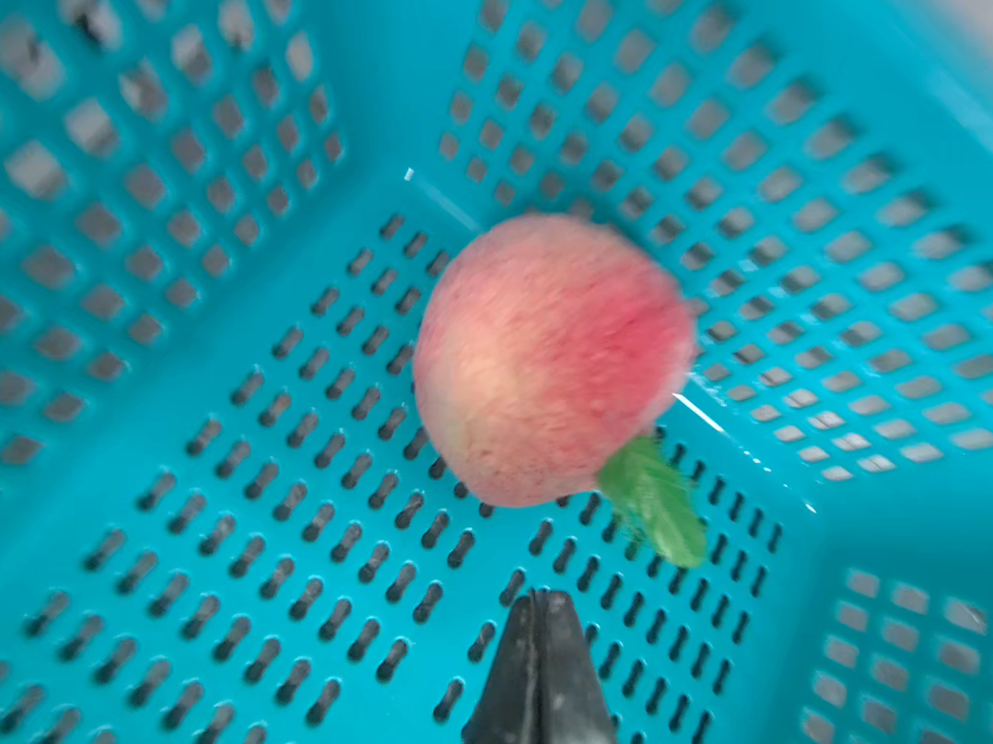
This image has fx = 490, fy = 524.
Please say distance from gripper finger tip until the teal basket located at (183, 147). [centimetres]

The fingertips are 11.4 cm from the teal basket located at (183, 147).

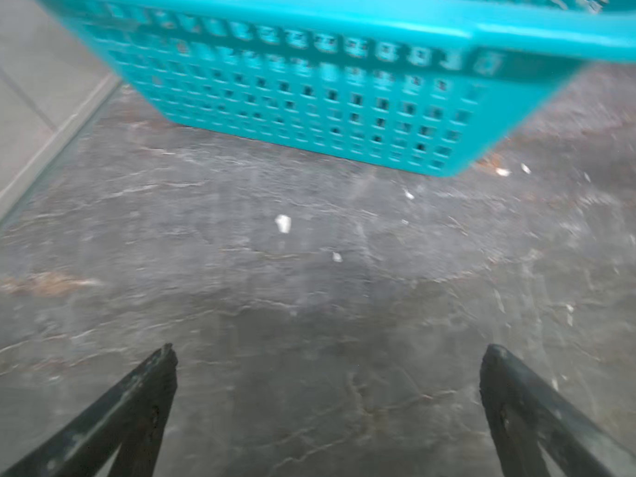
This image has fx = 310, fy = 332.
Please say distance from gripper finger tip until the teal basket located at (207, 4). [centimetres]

The fingertips are 10.6 cm from the teal basket located at (207, 4).

